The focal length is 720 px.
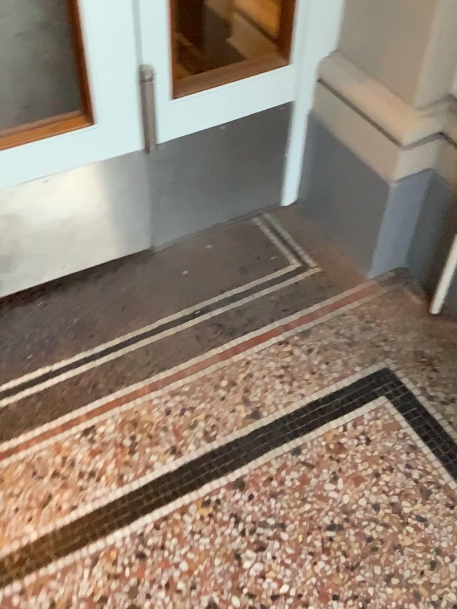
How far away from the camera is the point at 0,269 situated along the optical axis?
159cm

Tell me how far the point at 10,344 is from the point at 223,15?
1.08 meters

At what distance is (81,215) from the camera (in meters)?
1.58

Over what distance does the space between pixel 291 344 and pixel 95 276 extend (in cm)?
50

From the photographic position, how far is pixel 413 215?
1638 millimetres

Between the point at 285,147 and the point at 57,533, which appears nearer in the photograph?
the point at 57,533

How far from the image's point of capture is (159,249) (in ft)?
5.79

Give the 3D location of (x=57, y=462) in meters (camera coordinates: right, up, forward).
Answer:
(-0.33, -0.31, 1.40)

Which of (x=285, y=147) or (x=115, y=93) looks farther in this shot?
(x=285, y=147)

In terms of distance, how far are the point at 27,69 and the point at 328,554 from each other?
1.78 metres

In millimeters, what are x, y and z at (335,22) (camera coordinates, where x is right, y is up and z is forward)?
(233, 613, 1536)

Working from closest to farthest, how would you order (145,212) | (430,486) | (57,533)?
(57,533)
(430,486)
(145,212)

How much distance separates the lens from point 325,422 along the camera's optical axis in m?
1.48

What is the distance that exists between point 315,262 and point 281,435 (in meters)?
0.49

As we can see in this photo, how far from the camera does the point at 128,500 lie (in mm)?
1352

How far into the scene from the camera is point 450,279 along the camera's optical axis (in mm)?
1617

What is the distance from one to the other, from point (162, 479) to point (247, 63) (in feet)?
2.98

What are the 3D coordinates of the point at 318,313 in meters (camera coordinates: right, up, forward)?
(0.21, -0.02, 1.66)

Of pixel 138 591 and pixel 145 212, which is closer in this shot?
pixel 138 591

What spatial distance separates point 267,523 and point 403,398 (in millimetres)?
401

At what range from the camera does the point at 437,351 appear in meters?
1.60

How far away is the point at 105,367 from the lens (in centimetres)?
155

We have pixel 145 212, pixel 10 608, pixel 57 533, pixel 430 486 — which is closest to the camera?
pixel 10 608
